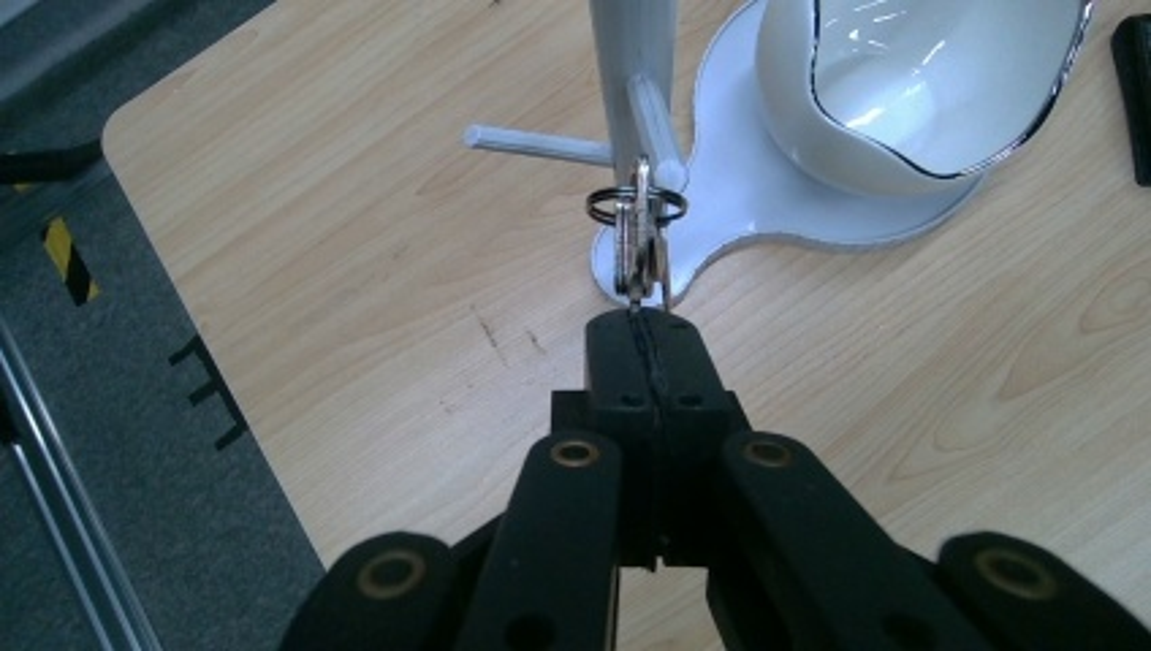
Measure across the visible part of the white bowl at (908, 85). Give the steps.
Real size ≈ 12.5 cm
Opposite edges: (764, 97), (1054, 97)
Apparent size = 1054 - 764 = 290 px
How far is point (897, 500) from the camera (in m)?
0.299
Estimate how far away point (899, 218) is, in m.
0.314
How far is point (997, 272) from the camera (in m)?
0.315
